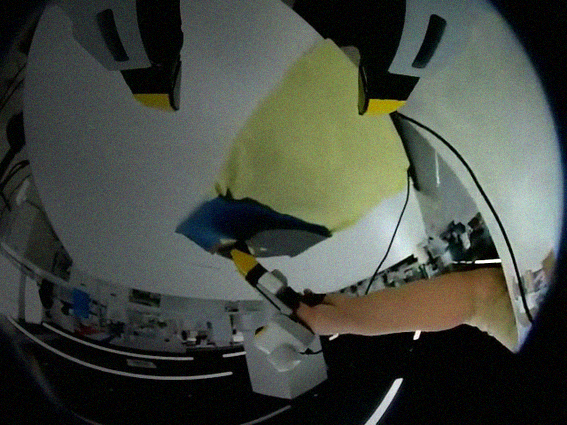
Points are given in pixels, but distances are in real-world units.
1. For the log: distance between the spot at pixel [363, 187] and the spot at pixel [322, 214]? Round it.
0.10 m
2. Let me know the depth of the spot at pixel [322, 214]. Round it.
0.37 m
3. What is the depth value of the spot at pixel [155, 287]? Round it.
0.67 m
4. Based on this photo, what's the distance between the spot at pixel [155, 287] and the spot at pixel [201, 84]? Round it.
0.88 m
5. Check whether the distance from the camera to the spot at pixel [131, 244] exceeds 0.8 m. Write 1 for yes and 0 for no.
0
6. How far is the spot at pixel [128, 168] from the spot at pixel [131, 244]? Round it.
0.25 m
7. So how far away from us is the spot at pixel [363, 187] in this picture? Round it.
0.33 m
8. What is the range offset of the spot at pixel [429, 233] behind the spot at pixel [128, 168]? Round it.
0.72 m
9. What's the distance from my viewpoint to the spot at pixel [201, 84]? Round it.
0.14 m
